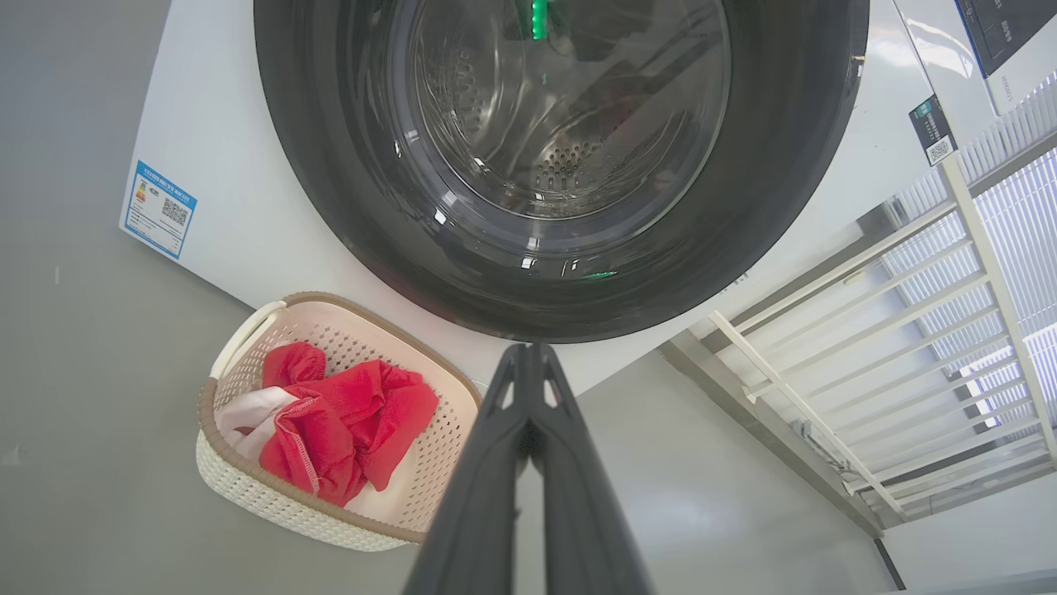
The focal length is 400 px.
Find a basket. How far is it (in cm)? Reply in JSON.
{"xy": [353, 337], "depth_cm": 51.1}
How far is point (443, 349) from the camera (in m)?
0.544
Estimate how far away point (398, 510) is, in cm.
48.9
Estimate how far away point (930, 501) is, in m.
1.785
